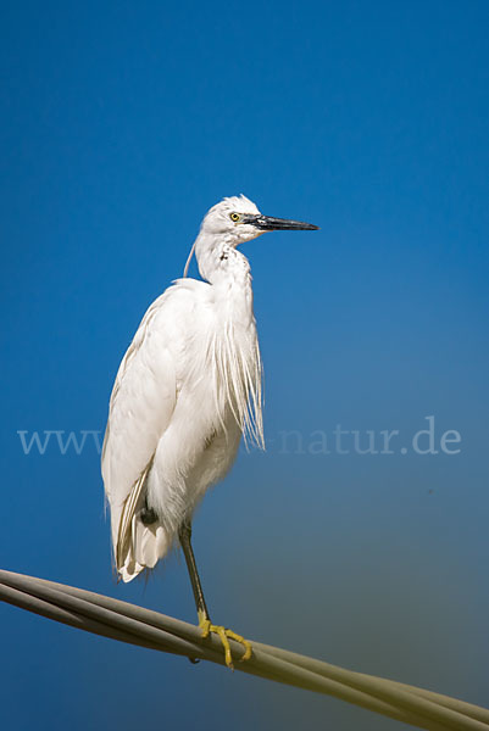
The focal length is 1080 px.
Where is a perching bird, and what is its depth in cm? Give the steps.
Position in the image: (187, 400)
Endpoints: (135, 575), (234, 199)
Size in pixels = √((234 − 135)² + (575 − 199)²) = 389 px
Actual size ≈ 42.0 cm
Distance = focal length × actual size ÷ size in pixels = 1080 × 42.0 ÷ 389 = 116.6 cm
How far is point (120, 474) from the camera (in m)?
1.17
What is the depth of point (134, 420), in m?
1.16
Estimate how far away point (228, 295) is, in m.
1.15
